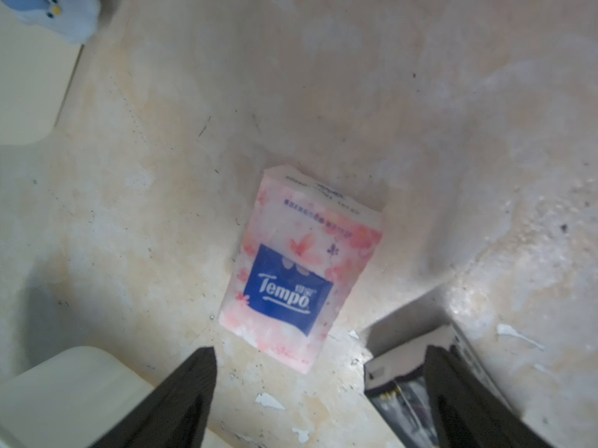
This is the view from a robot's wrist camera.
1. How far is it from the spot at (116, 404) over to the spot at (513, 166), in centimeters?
25.3 cm
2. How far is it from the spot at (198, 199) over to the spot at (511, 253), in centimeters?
15.3 cm
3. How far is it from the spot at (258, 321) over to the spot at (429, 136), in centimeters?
10.6 cm
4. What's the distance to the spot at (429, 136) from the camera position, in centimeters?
10.1 cm
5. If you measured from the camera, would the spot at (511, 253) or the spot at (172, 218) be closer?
the spot at (511, 253)
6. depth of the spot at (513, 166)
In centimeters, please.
9.5 cm
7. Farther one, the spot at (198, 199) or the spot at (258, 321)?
the spot at (198, 199)
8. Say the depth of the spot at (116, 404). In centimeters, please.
17.0 cm
